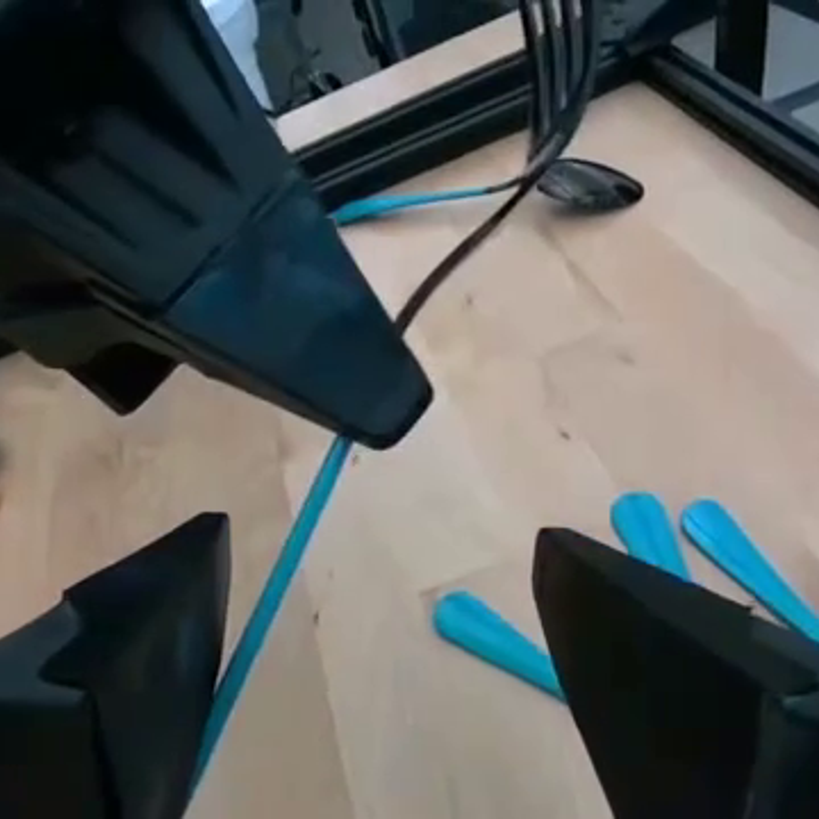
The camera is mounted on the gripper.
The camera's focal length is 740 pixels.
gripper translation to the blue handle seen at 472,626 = 46 millimeters right, 121 millimeters down, 142 millimeters forward
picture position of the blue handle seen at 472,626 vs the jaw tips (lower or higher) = lower
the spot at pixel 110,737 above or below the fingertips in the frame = below
